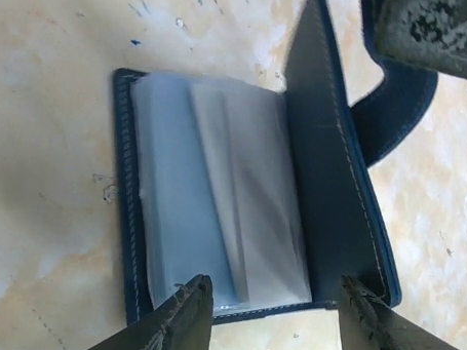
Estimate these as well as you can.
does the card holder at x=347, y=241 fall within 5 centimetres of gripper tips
Yes.
